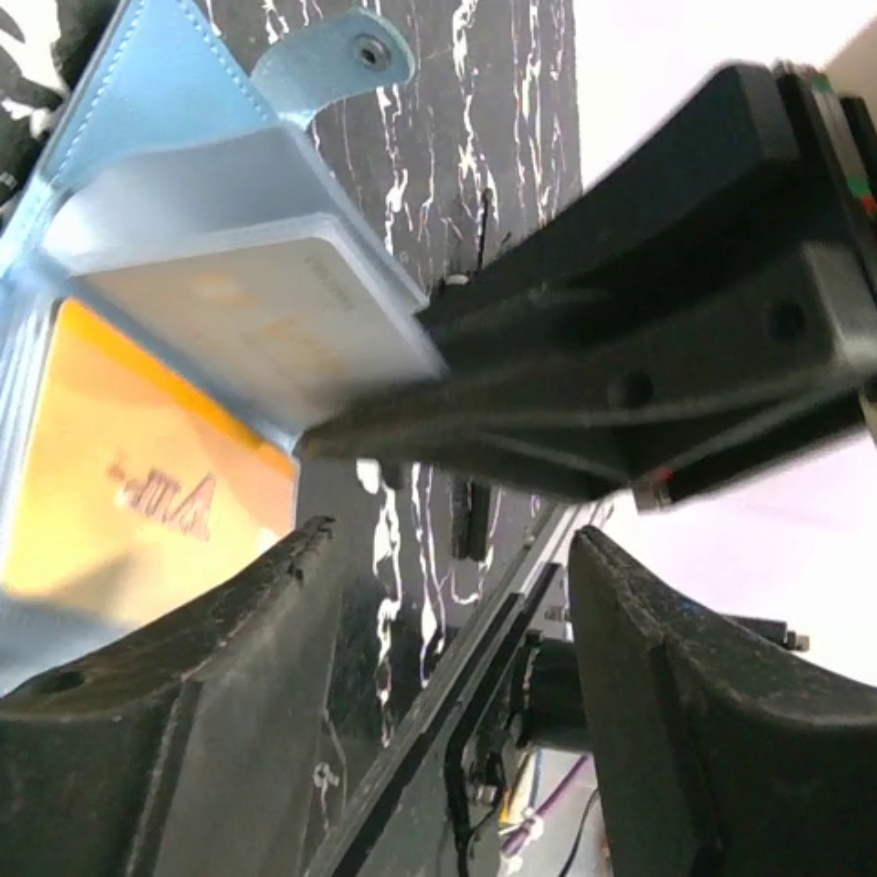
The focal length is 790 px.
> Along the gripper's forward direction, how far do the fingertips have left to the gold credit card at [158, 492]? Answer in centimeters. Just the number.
1.4
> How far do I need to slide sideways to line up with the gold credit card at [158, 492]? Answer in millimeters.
left by 60
